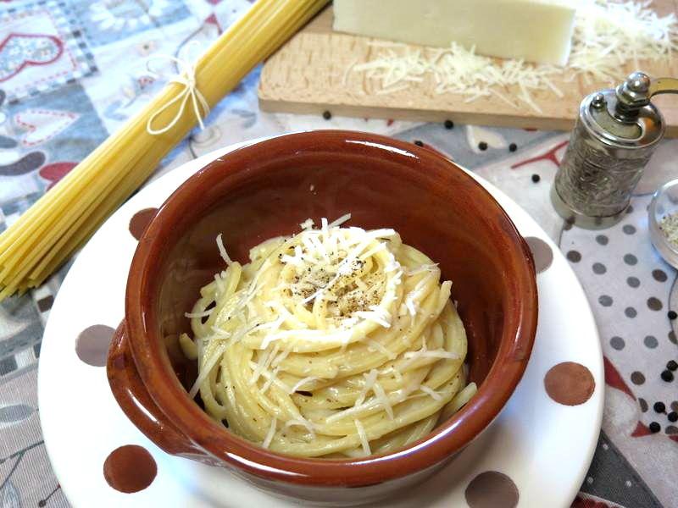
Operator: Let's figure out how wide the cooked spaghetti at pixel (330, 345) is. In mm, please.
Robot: approx. 103 millimetres
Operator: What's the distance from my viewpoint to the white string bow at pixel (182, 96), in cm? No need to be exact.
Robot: approx. 51 centimetres
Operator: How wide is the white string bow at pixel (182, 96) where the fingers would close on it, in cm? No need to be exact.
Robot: approx. 3 centimetres
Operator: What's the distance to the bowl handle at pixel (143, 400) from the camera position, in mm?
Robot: approx. 343 millimetres
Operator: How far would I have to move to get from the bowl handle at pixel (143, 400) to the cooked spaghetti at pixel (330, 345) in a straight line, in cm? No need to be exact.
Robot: approx. 7 centimetres
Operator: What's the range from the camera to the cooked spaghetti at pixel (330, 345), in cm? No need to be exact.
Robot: approx. 37 centimetres
